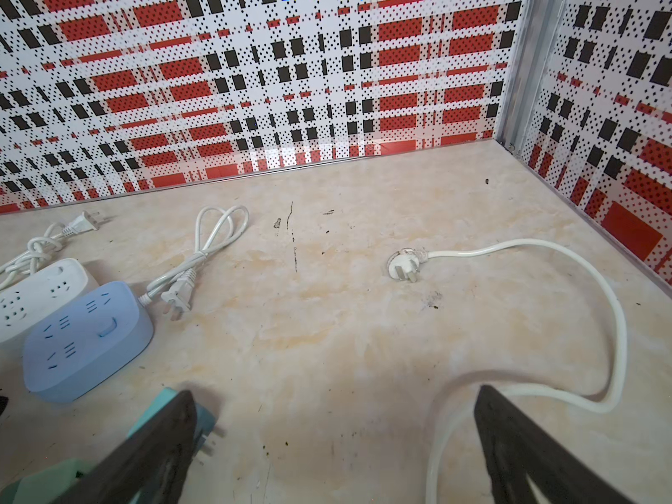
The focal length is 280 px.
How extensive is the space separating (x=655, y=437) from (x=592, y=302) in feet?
0.338

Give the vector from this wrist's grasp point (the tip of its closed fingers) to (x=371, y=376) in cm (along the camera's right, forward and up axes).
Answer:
(3.2, 14.3, -4.9)

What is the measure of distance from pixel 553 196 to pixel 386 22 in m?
0.342

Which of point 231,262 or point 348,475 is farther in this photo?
point 231,262

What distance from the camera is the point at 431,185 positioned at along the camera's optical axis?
0.424 metres

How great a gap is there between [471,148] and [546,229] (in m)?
0.216

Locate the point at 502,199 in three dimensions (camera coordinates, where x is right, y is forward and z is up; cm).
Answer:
(22.1, 37.8, 6.6)

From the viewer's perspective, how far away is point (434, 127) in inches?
20.93

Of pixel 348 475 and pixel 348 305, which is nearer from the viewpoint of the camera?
pixel 348 475

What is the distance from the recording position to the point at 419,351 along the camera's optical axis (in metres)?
0.248

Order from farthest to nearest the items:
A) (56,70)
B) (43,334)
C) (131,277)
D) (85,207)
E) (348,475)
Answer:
1. (85,207)
2. (56,70)
3. (131,277)
4. (43,334)
5. (348,475)

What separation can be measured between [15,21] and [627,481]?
0.816 metres

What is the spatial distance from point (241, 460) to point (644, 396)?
0.291m

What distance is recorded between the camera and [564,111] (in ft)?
1.381

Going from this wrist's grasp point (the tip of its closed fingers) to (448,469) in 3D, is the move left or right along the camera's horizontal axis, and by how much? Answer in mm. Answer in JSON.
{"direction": "right", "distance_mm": 77}

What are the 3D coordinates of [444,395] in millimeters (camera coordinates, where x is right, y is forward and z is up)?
(84, 222, -103)

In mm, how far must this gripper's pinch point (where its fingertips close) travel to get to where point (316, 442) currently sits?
142

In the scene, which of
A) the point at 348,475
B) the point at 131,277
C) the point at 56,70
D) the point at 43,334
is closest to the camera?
the point at 348,475

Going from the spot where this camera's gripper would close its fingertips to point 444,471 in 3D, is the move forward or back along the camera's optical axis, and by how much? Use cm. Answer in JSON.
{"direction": "forward", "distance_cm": 9.4}

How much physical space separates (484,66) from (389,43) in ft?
0.547

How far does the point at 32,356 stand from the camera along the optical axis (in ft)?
0.846

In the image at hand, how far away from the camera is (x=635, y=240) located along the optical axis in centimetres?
34.5

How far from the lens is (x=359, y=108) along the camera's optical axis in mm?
517

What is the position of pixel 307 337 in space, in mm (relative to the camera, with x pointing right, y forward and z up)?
(-27, 271, -76)

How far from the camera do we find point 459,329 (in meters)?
0.258

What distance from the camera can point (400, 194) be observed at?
41.6 centimetres

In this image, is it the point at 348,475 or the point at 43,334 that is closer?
the point at 348,475
